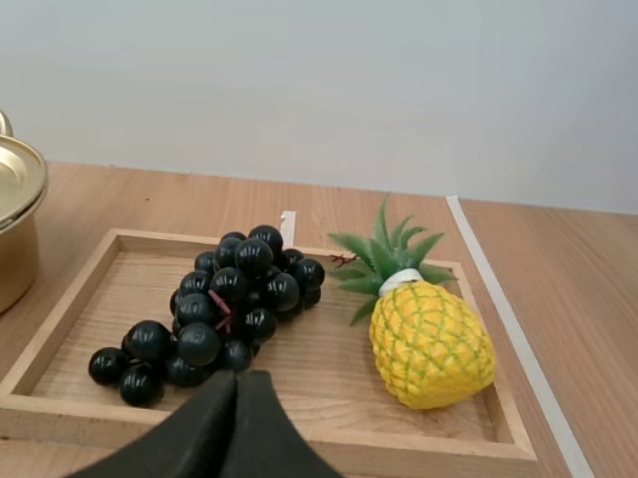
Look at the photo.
Give the depth of the tray at pixel <316, 402> relative to the camera. -> Close to 25.2 centimeters.
Is it more than 20 centimeters from the camera to the grapes at pixel <220, 311>? -> yes
Say which is nearer to the lens: point <44, 282> or point <379, 414>. -> It's point <379, 414>.
What is the distance between point <252, 311> and the pineapple at pixel <425, 331>, measured point to point? -> I get 9.0 centimeters.
